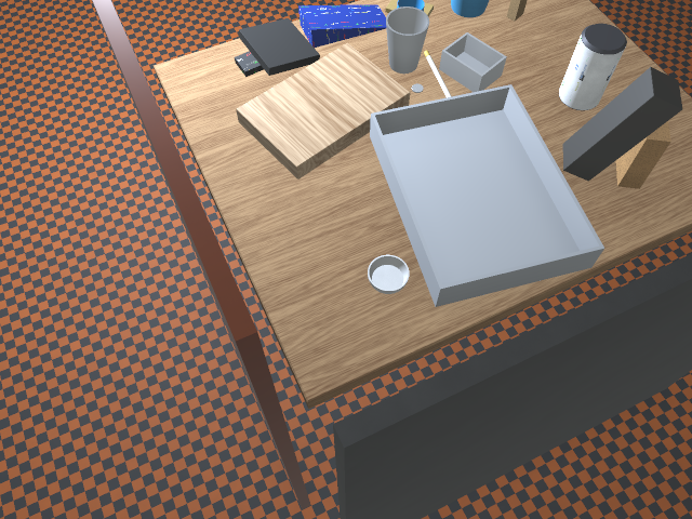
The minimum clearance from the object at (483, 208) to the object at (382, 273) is 2.1 cm.
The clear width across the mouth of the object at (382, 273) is 5.1 cm.
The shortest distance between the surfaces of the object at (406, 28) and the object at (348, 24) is 6.7 cm.
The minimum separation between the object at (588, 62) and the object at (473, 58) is 9.6 cm.
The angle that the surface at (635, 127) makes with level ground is 90°.
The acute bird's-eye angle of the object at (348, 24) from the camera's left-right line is 21°.
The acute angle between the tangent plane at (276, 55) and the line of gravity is 80°.
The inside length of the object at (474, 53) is 7.6 cm.
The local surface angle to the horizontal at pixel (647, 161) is 90°.
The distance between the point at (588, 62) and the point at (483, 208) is 27.0 cm.
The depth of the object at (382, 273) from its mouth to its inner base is 1.7 cm.
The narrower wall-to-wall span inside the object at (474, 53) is 5.6 cm.
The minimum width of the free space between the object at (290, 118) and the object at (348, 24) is 4.2 cm.
